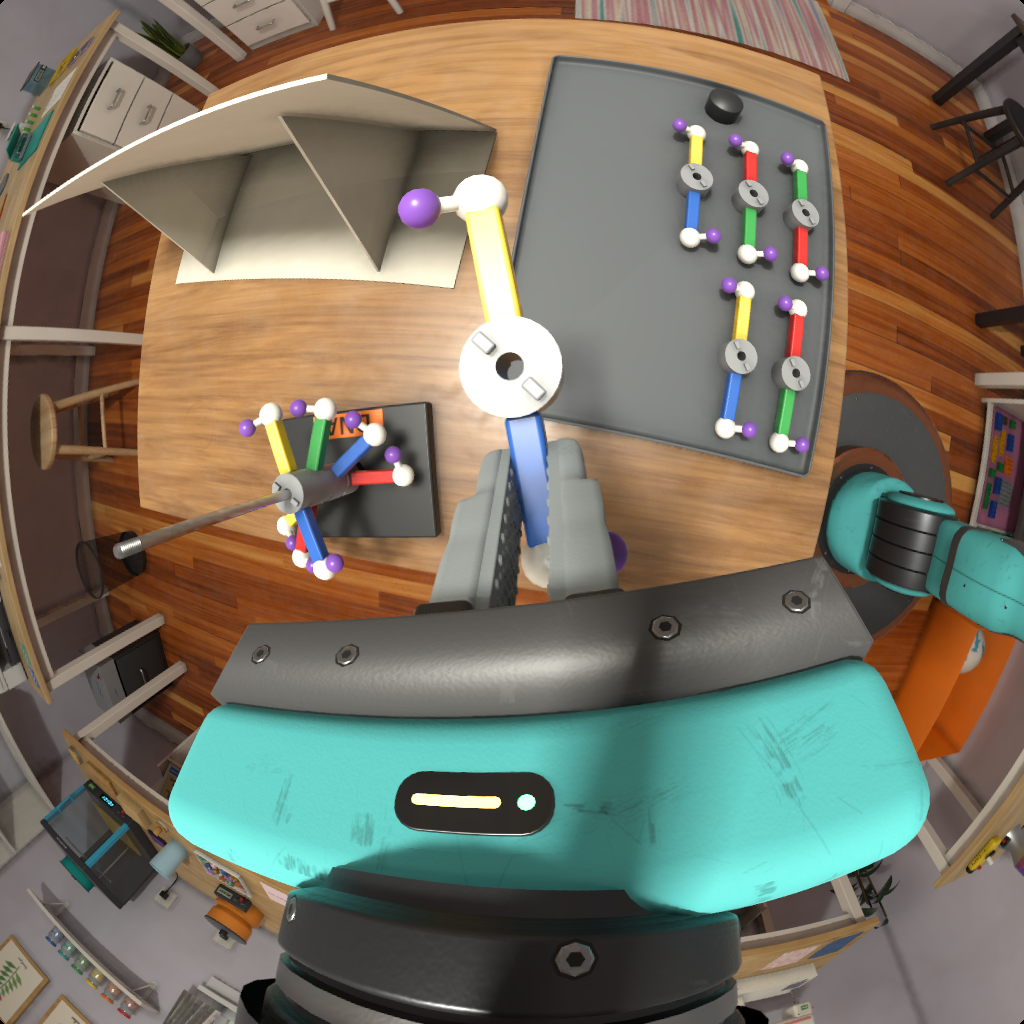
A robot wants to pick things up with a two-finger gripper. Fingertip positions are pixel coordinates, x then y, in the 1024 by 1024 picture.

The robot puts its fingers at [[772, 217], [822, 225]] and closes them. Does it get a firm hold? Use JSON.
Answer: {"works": true}

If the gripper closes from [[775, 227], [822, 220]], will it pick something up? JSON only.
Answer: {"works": true}

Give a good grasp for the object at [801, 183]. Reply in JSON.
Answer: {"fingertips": [[775, 215], [819, 226]]}

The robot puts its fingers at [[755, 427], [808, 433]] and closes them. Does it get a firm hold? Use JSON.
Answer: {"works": false, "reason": "off_balance"}

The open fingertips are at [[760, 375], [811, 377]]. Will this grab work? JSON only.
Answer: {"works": true}

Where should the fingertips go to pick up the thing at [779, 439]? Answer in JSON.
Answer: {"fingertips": [[758, 369], [811, 384]]}

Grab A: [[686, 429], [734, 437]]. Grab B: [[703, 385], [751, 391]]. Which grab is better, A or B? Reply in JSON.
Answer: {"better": "B", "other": "finger_hits_object"}

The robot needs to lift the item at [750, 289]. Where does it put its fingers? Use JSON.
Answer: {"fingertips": [[706, 356], [758, 363]]}

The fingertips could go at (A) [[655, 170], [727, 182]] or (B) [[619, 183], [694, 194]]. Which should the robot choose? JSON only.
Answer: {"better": "A", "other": "finger_hits_object"}

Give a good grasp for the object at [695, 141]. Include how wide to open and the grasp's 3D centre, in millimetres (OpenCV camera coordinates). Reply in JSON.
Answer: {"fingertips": [[666, 183], [717, 191]], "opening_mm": 53, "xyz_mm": [174, -313, 312]}

